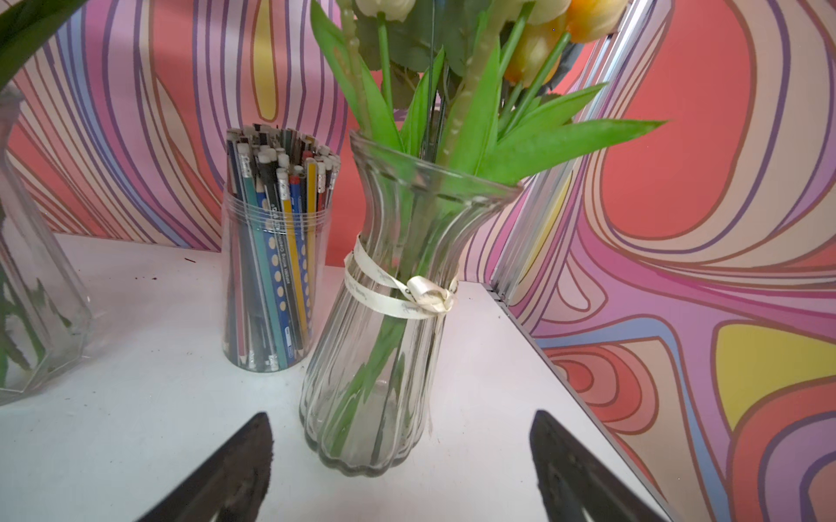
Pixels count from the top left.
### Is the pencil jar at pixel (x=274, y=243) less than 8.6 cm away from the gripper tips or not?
nope

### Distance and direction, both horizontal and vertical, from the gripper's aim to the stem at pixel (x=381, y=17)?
1.3 cm to the left; 12.7 cm up

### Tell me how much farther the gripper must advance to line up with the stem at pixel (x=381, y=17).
approx. 13.2 cm

